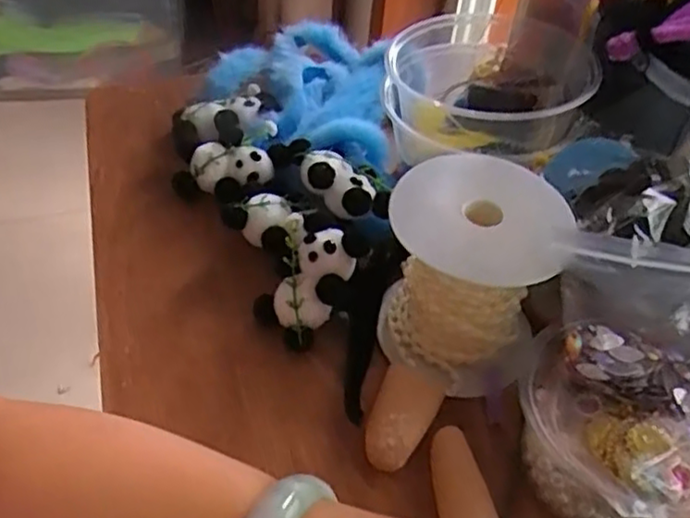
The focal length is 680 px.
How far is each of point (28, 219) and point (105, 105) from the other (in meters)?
1.06

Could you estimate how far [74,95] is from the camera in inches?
58.17

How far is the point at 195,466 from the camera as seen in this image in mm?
230

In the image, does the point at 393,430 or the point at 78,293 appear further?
the point at 78,293

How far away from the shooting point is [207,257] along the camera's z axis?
36.9cm

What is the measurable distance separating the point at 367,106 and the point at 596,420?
237 millimetres

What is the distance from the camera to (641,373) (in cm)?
27.3

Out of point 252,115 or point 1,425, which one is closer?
point 1,425

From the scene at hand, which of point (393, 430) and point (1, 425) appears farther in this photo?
point (393, 430)

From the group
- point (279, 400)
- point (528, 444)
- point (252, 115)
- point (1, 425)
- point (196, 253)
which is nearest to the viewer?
point (1, 425)

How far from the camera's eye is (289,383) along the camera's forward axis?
0.33 meters

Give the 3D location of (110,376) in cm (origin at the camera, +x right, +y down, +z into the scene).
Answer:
(-11.0, 5.5, 32.2)

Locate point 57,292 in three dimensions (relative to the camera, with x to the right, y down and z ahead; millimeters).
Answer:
(-618, 73, 1474)

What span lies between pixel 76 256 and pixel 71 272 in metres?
0.04

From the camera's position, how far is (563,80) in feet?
1.31

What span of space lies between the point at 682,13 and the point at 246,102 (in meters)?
0.24

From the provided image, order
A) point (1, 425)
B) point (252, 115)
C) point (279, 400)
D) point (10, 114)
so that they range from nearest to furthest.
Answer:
point (1, 425), point (279, 400), point (252, 115), point (10, 114)

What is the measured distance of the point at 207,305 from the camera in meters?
0.35

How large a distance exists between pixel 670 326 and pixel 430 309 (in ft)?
0.32

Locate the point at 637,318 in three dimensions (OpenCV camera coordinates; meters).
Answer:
(0.119, 0.024, 0.277)

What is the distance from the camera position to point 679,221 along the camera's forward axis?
0.26 metres

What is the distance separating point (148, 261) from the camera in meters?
0.37

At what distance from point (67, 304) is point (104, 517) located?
1.39 m
